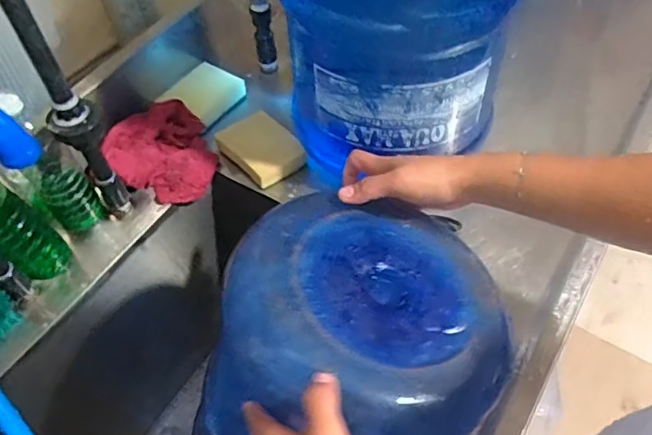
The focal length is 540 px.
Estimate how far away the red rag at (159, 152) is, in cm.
68.3
